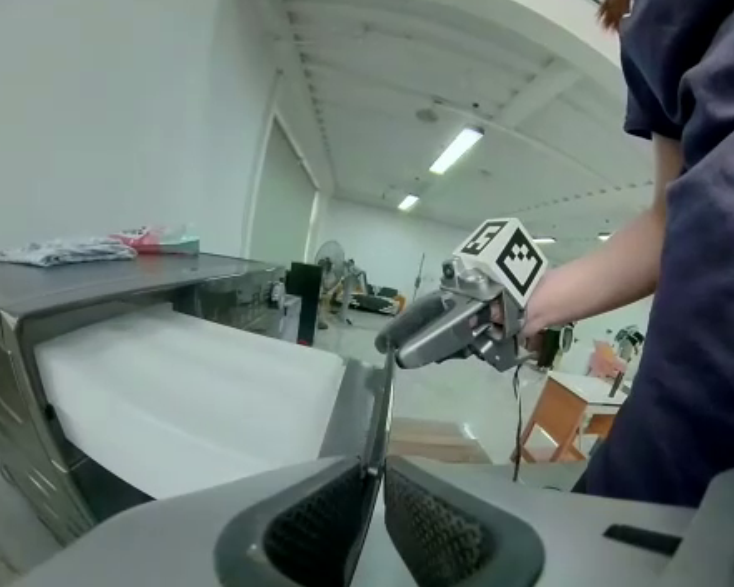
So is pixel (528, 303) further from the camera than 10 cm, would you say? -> Yes.
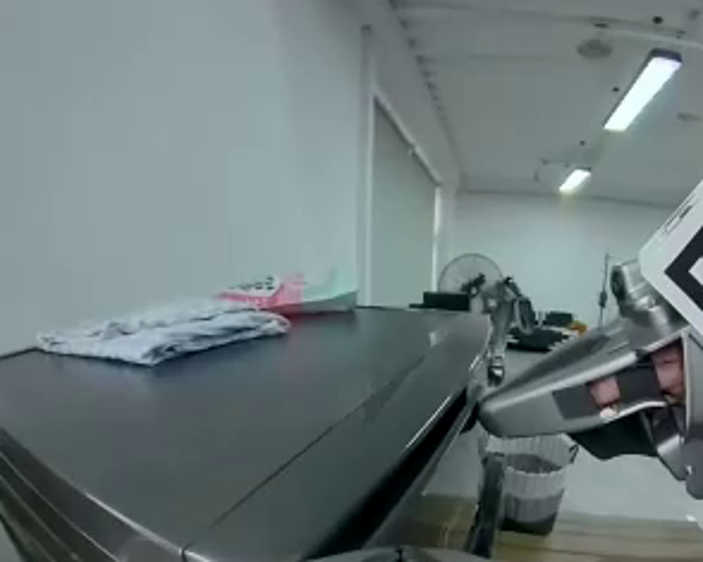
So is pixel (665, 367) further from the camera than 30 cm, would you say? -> No.
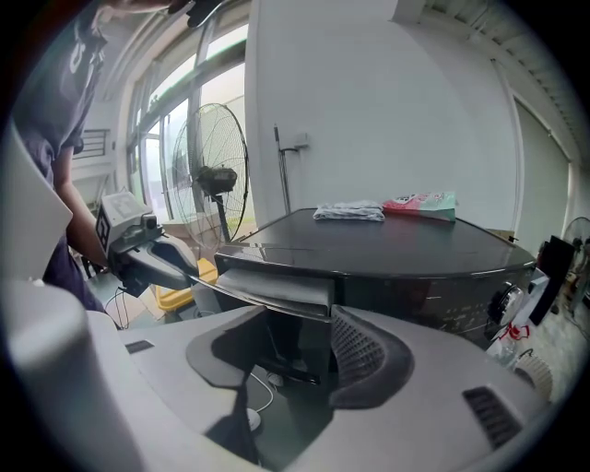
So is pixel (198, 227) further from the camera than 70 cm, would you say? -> Yes.
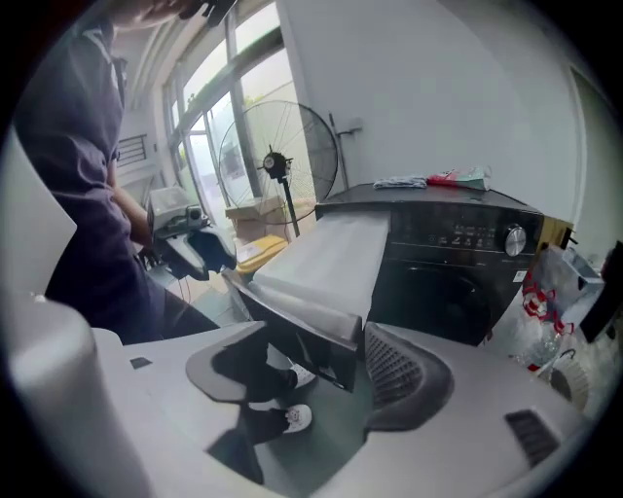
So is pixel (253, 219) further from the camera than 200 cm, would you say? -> No.
